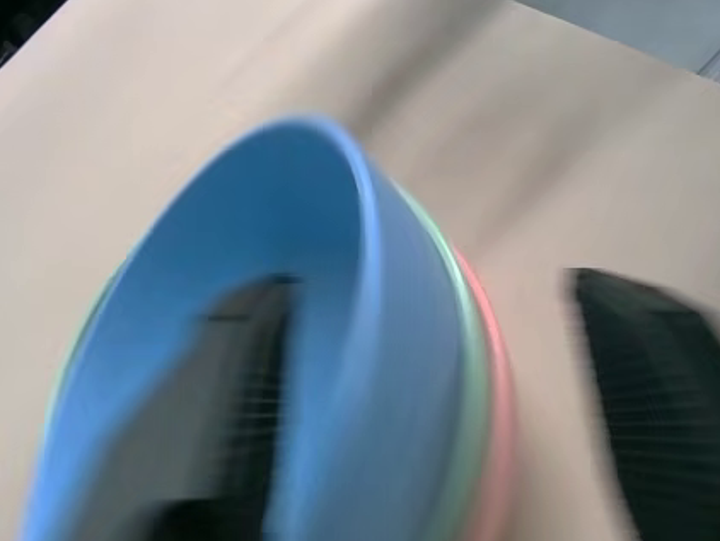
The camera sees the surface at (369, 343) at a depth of 12.3 centimeters.
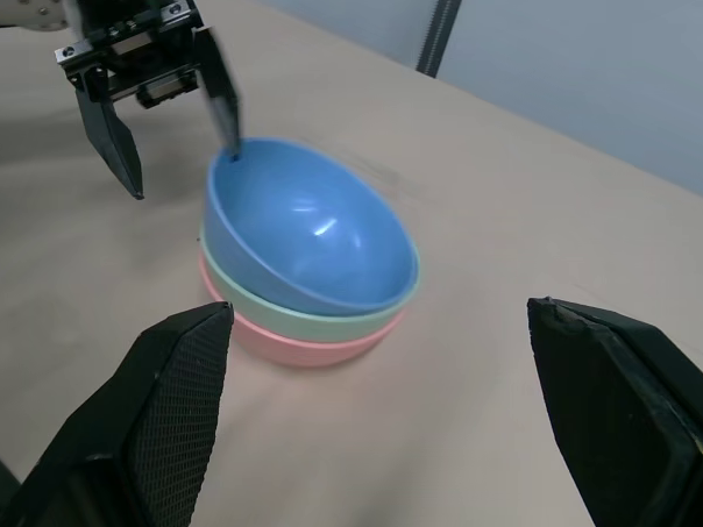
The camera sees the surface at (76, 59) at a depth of 23.8 centimeters.
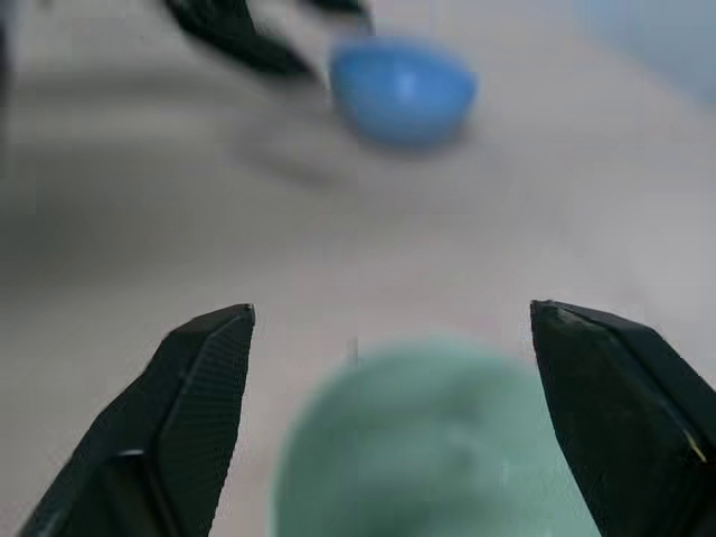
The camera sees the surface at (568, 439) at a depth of 8.2 centimeters.
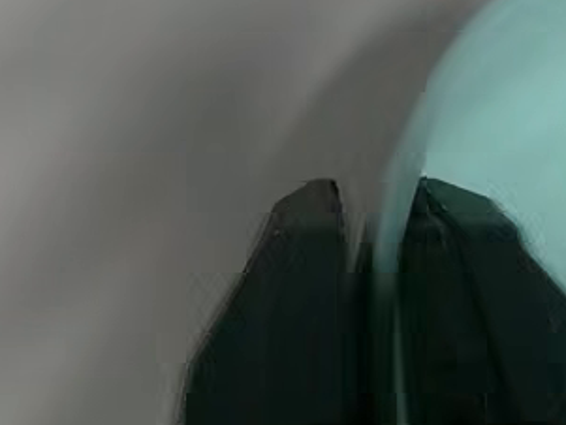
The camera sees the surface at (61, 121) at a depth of 13.6 centimeters.
